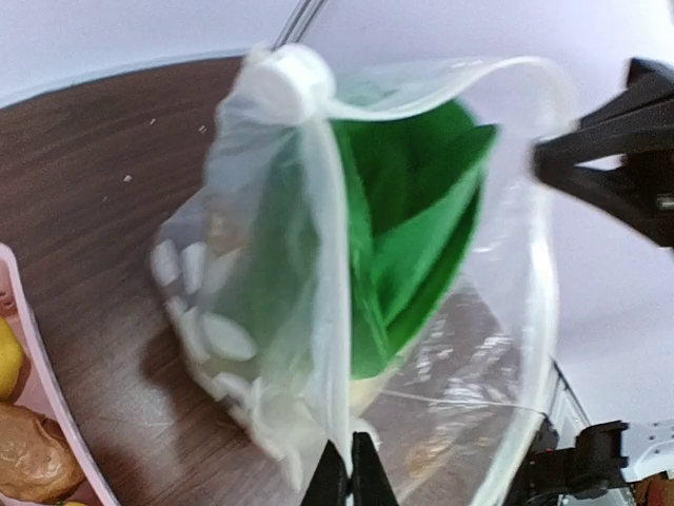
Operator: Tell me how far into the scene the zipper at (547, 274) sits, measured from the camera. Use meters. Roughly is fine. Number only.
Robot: 0.48
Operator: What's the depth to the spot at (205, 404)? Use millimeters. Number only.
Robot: 245
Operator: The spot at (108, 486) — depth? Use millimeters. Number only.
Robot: 175
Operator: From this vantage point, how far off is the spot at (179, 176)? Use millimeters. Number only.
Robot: 319
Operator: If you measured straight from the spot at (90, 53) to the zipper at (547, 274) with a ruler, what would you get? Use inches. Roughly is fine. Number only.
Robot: 27
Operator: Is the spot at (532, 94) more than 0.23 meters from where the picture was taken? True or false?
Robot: True
